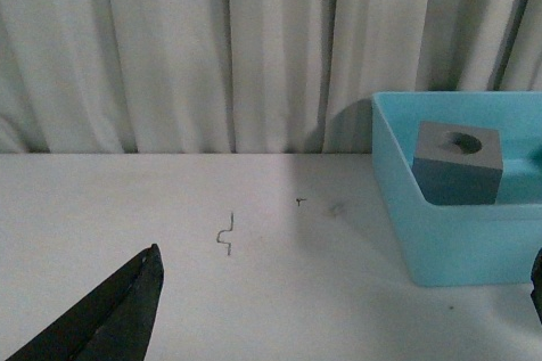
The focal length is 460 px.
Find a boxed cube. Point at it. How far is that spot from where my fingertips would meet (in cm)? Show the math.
Where the fingertips would meet: pixel (336, 252), depth ≈ 10.2 cm
Boxed cube: pixel (458, 158), depth ≈ 46.9 cm
Forward = object depth - fingertip depth = 46.9 - 10.2 = 36.7 cm
Right of the fingertips ≈ 15.7 cm
Down from the fingertips ≈ -1.9 cm
Distance = √(forward² + right² + down²) = √(36.7² + 15.7² + (-1.9)²) = 40.0 cm
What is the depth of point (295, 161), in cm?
61.7
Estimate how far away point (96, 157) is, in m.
0.616
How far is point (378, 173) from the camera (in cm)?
56.8
